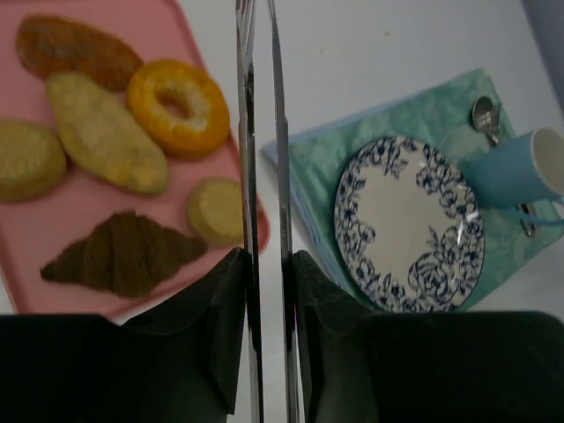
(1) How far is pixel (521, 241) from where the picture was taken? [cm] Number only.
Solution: 48.5
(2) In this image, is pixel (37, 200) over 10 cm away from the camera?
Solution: yes
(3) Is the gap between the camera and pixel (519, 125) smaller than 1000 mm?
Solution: yes
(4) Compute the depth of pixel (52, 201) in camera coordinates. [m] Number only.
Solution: 0.288
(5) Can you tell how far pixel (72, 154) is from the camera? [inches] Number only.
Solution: 10.9
